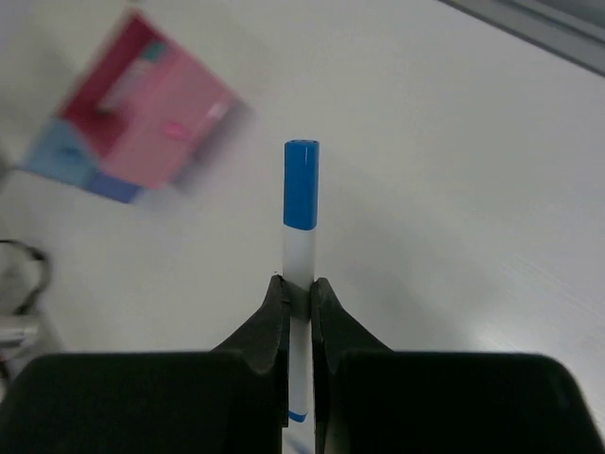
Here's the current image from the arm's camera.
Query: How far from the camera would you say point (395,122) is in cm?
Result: The depth is 43.4 centimeters.
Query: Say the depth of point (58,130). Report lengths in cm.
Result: It's roughly 42.1 centimeters from the lens.
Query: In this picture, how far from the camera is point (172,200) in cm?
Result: Depth: 53.9 centimeters.
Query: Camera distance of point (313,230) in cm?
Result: I'd estimate 13.0 centimeters.
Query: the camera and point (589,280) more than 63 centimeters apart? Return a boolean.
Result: False
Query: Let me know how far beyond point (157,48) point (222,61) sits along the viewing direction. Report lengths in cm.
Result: 10.2 centimeters more distance.
